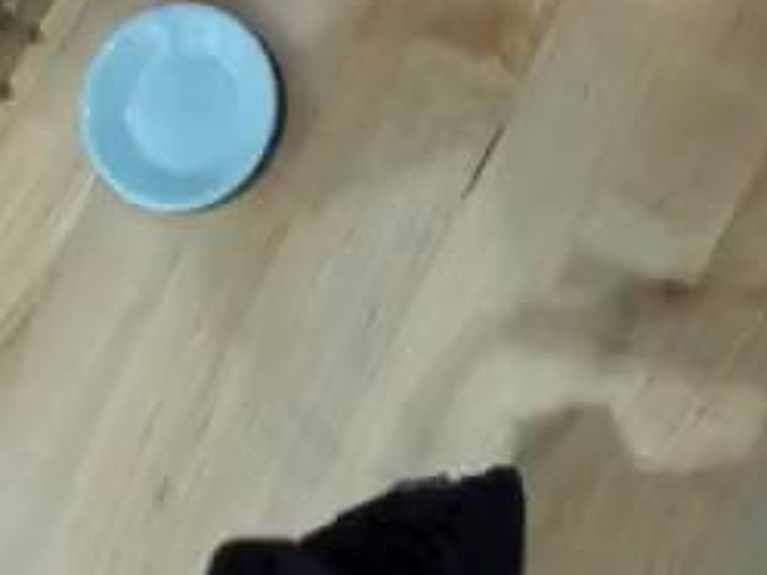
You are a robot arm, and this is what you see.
| the light-blue plate located at x=180, y=91 width, estimated | 7.9 cm |
